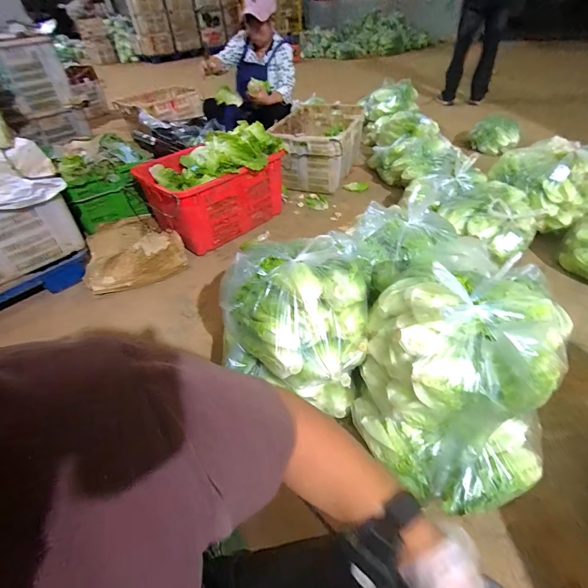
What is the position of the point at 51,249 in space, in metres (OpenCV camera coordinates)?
(-1.026, -0.186, 1.361)

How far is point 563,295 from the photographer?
126.2 centimetres

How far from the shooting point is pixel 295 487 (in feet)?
1.18

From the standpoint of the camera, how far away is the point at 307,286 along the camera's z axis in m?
0.78

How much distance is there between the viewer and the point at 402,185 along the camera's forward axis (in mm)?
1889

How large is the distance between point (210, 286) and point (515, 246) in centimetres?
127.4

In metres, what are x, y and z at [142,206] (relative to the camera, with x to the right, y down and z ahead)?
(-0.790, -0.458, 1.677)

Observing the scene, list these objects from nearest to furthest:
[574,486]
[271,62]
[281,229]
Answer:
[574,486], [281,229], [271,62]

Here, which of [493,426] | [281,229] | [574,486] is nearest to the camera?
[493,426]

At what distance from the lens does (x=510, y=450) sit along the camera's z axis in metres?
0.70

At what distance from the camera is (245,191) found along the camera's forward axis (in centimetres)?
156.9

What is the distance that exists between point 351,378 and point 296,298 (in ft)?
0.97

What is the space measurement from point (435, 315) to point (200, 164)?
57.23 inches

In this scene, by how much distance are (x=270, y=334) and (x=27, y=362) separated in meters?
0.63

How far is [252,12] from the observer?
180.5 cm

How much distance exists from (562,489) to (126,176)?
200.0 centimetres

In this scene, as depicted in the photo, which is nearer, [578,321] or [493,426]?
[493,426]

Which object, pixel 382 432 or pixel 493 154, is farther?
pixel 493 154

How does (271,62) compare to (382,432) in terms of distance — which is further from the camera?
(271,62)

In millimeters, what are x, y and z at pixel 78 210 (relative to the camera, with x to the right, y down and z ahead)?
(-1066, -412, 1590)

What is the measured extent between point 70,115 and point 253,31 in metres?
1.19

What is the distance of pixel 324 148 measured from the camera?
183.1 cm

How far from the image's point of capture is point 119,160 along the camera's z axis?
1666mm
